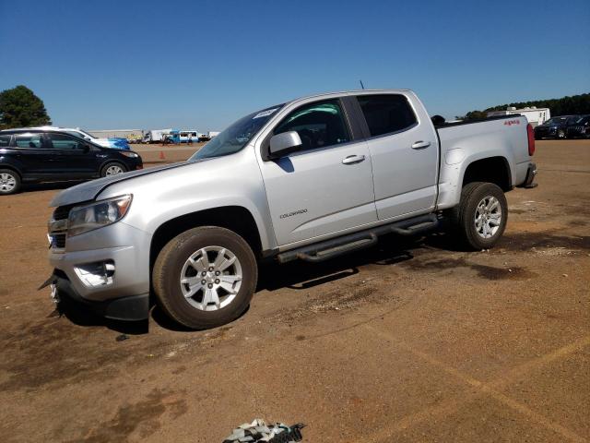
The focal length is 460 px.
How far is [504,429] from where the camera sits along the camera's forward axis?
92.0 inches

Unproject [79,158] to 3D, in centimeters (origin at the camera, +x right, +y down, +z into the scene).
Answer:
(-621, -182, 1330)

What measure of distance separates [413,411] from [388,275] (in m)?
2.44

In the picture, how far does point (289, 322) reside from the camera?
385cm

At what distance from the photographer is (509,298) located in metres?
4.03

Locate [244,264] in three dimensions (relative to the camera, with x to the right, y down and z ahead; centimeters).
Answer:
(-42, 36, 385)

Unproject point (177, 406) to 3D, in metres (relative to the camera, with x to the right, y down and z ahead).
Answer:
(-0.70, 1.10, 2.75)

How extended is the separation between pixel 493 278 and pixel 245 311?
8.11 feet

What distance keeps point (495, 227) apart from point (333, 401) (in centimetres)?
379

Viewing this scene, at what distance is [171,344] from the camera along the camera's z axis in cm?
359

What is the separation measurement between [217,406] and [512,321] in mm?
2321

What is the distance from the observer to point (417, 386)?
2.77 metres

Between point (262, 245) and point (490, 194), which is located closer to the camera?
point (262, 245)

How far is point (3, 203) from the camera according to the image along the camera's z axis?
11.3 meters

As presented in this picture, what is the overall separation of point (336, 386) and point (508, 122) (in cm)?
420

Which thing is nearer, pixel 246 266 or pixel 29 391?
pixel 29 391

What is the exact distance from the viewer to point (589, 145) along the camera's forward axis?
897 inches

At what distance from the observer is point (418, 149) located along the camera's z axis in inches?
190

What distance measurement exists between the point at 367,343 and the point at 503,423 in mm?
1137

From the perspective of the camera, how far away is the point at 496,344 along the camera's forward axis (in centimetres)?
321

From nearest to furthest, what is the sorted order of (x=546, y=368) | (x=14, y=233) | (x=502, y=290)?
(x=546, y=368), (x=502, y=290), (x=14, y=233)

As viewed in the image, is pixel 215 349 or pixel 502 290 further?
pixel 502 290

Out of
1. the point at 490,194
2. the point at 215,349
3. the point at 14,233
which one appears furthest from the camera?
the point at 14,233
